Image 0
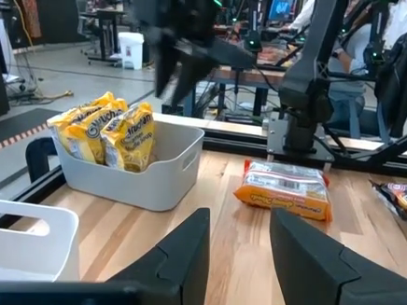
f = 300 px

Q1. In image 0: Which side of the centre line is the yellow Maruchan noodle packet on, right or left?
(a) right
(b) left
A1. (b)

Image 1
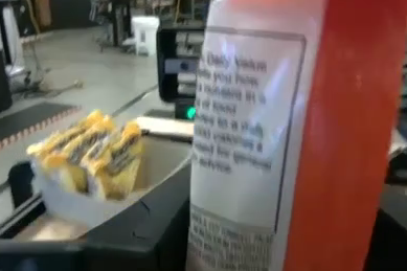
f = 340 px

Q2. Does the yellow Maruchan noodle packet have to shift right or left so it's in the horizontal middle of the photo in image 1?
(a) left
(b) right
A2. (b)

